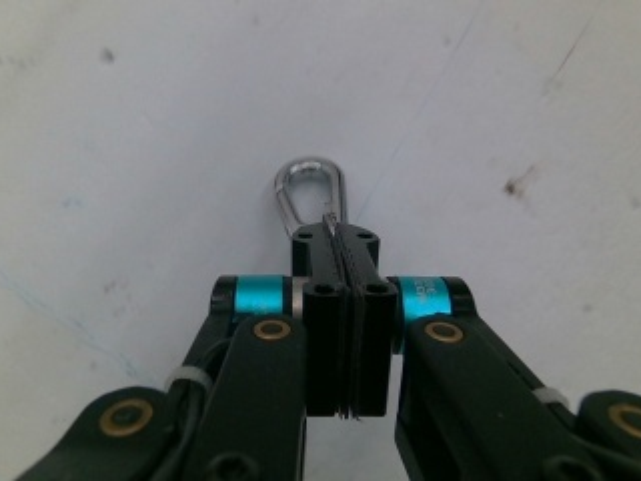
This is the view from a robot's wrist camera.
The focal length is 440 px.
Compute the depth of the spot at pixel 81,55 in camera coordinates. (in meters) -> 0.157 meters
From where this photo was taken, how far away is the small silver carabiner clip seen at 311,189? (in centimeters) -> 14.7 centimeters
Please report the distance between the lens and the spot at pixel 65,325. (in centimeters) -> 13.7 centimeters
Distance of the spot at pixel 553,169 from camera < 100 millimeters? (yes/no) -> No
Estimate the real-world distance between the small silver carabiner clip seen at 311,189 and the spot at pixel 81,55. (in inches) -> 4.1 inches
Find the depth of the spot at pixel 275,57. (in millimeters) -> 157 millimeters
